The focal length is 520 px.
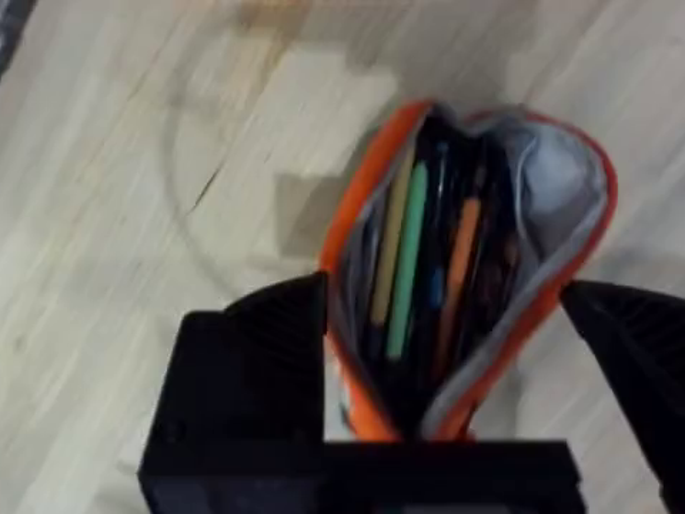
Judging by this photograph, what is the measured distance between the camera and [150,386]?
0.359 m

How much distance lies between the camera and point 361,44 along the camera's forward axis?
1.002 feet

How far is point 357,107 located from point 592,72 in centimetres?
13.8

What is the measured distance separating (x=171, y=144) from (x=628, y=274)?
299 millimetres

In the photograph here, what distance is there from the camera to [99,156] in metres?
0.322

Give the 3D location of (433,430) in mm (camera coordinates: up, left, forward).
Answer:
(-88, -46, 264)

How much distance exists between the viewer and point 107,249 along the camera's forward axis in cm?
33.6

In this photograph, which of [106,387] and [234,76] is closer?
[234,76]

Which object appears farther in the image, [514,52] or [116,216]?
[116,216]

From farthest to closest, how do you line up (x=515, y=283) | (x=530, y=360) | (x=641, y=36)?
(x=530, y=360)
(x=641, y=36)
(x=515, y=283)

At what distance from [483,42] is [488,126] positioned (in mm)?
62

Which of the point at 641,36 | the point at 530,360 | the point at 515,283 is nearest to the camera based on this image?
the point at 515,283

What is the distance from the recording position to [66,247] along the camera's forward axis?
33.7 centimetres

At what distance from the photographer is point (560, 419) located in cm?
35.9

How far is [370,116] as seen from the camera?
31.5cm

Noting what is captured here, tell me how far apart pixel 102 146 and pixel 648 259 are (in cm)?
35.0

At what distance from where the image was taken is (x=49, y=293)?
34.4 centimetres

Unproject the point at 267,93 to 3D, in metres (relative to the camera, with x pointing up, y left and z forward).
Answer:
(0.098, 0.045, 0.312)

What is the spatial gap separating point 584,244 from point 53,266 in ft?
1.044

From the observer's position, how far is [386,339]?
303mm

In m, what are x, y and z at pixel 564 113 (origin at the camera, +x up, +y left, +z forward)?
(0.085, -0.131, 0.313)

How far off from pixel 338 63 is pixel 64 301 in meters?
0.237

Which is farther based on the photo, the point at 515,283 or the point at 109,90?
the point at 109,90
